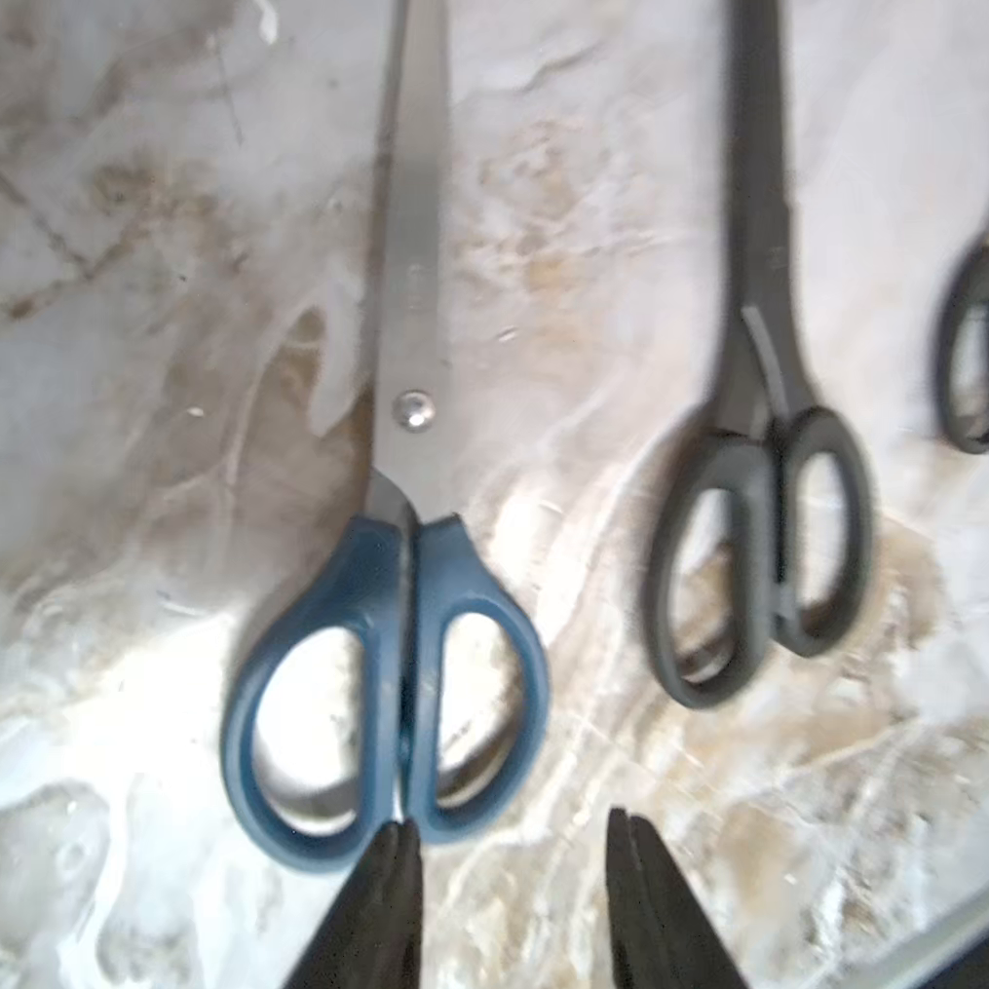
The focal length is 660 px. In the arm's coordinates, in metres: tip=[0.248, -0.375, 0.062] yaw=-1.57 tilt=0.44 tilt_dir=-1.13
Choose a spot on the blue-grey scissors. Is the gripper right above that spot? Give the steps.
Blue-grey scissors: at (403, 576)
Where the gripper would land: (442, 689)
Gap right in the picture: about -0.006 m
Gap up in the picture: about 0.023 m
Picture right, in the arm's axes = (cos(yaw), sin(yaw)) = (cos(-1.57), sin(-1.57)) = (0.001, -1.000)
Picture up, in the arm's axes = (-sin(yaw), cos(yaw)) = (1.000, 0.001)
Move = gap right * picture right + gap up * picture up = -0.006 * (0.001, -1.000) + 0.023 * (1.000, 0.001) = (0.023, 0.006) m
New position = tip + move = (0.248, -0.375) + (0.023, 0.006) = (0.271, -0.369) m
Length of the move = sqrt(0.023^2 + 0.006^2) = 0.024 m
Lined up (within 0.02 m)? 0.024 >= 0.02, so no
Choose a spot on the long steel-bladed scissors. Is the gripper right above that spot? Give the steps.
Long steel-bladed scissors: at (774, 430)
Where the gripper would land: (442, 689)
Gap right in the picture: about 0.080 m
Gap up in the picture: about 0.042 m
Picture right, in the arm's axes = (cos(yaw), sin(yaw)) = (cos(-1.57), sin(-1.57)) = (0.001, -1.000)
Picture up, in the arm's axes = (-sin(yaw), cos(yaw)) = (1.000, 0.001)
Move = gap right * picture right + gap up * picture up = 0.080 * (0.001, -1.000) + 0.042 * (1.000, 0.001) = (0.042, -0.080) m
New position = tip + move = (0.248, -0.375) + (0.042, -0.080) = (0.290, -0.455) m
Length of the move = sqrt(0.042^2 + (-0.080)^2) = 0.090 m
Lined up (within 0.02 m)? 0.090 >= 0.02, so no
